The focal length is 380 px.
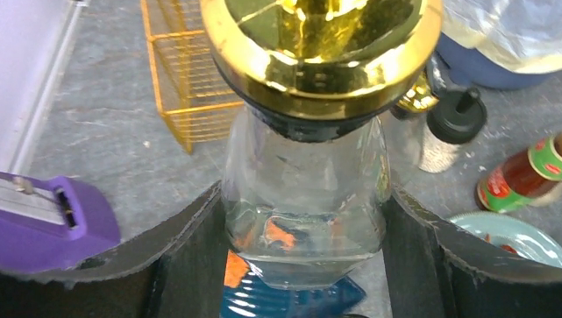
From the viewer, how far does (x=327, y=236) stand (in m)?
0.12

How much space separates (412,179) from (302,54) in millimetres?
454

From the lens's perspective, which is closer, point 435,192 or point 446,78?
point 435,192

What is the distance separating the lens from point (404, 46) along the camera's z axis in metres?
0.07

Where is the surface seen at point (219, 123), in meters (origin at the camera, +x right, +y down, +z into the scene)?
(-0.084, -0.049, 0.532)

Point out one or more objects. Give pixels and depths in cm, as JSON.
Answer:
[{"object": "shiny gold cap", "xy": [322, 10], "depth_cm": 6.6}, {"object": "blue ribbed dish", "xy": [277, 316], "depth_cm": 41.5}]

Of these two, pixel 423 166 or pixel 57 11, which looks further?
pixel 57 11

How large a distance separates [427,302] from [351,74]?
0.05 meters

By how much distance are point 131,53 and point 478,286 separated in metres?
0.62

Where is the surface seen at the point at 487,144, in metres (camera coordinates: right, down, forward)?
(0.286, -0.019, 0.498)

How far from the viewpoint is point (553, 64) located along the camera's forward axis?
0.41 m

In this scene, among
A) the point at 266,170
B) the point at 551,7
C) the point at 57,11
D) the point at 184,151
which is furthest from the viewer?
the point at 57,11

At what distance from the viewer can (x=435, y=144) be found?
1.401ft

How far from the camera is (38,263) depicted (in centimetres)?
41.6

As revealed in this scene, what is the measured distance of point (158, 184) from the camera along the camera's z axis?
1.651 ft

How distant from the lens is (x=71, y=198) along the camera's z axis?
43.4 centimetres

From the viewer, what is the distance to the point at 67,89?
568 millimetres

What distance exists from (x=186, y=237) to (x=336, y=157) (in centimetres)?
4.2
